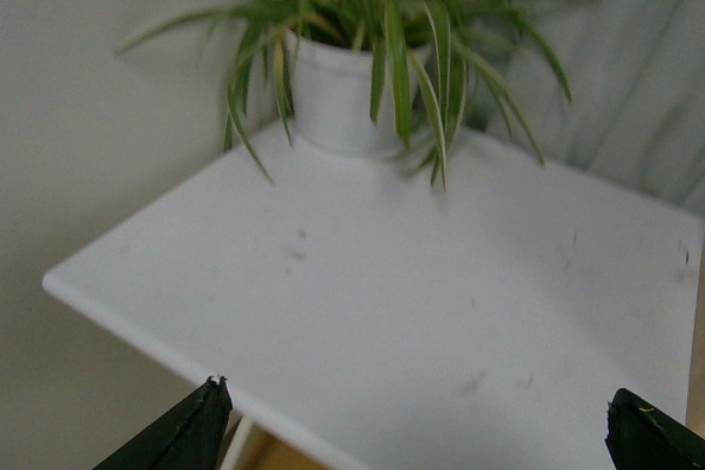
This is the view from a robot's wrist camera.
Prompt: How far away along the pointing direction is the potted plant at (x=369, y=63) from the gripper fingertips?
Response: The potted plant at (x=369, y=63): 0.426 m.

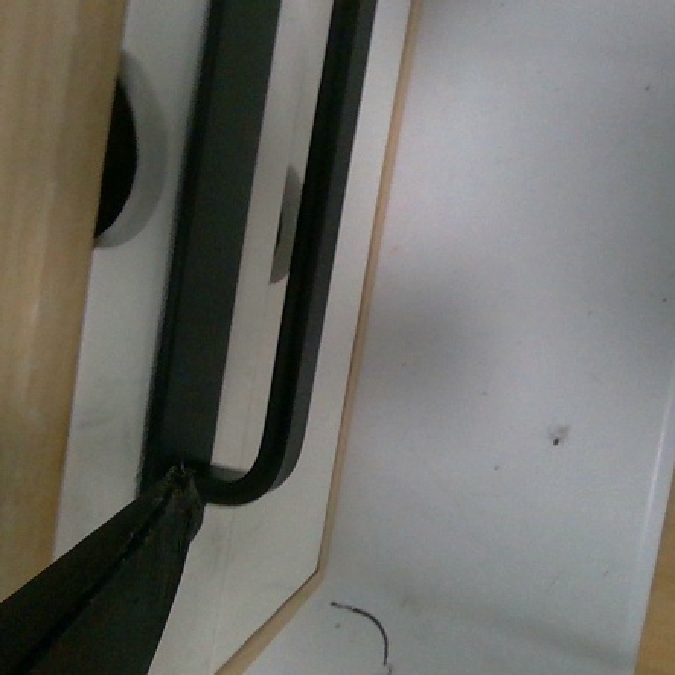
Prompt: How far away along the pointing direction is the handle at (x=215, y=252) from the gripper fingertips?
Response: The handle at (x=215, y=252): 0.065 m.

